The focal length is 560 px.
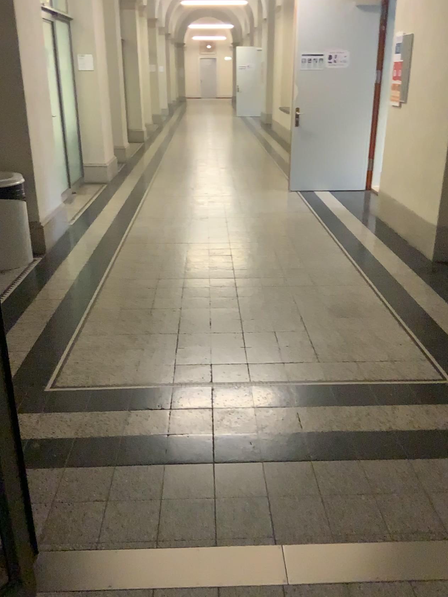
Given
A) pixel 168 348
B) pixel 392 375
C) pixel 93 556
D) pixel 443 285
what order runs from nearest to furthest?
pixel 93 556 → pixel 392 375 → pixel 168 348 → pixel 443 285

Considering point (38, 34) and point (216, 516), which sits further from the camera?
point (38, 34)

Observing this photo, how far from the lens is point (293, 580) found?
1806 mm

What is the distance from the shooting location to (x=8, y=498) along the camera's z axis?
1.60 m

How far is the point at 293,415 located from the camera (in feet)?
8.69

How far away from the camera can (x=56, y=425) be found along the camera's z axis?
2.57 m

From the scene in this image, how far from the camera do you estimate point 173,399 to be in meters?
2.78

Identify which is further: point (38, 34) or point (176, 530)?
point (38, 34)

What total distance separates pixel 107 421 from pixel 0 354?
1.25 meters

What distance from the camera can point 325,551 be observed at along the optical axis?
1.90 metres

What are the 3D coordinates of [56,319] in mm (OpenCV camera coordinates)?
(-1080, 136, 3655)

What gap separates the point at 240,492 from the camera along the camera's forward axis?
85.2 inches

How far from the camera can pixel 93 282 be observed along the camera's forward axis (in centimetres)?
431

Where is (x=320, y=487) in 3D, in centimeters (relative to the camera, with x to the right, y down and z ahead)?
(37, 73, 219)

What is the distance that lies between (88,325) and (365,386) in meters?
1.75

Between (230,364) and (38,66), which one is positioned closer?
(230,364)

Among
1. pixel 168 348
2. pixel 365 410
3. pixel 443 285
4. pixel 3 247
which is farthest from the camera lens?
pixel 443 285

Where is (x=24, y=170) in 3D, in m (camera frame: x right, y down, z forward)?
(-1.67, -1.07, 4.70)

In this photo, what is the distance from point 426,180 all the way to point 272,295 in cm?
193

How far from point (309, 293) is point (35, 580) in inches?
108

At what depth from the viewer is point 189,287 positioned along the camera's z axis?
4.20 meters

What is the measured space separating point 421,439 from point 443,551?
2.06ft

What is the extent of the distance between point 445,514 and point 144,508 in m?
1.09
